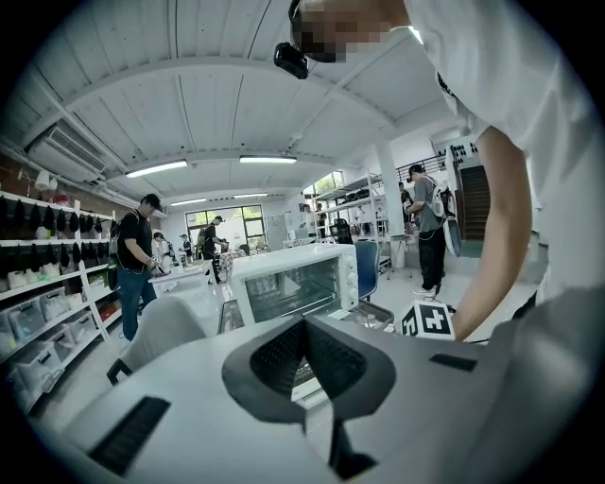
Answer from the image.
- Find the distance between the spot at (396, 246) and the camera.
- 105.9 inches
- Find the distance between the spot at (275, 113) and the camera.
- 71.5 inches
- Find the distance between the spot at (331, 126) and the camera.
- 90.4 inches
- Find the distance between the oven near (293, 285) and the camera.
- 24.6 inches
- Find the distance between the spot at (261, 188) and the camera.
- 186.0 inches
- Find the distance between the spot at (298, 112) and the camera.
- 72.6 inches
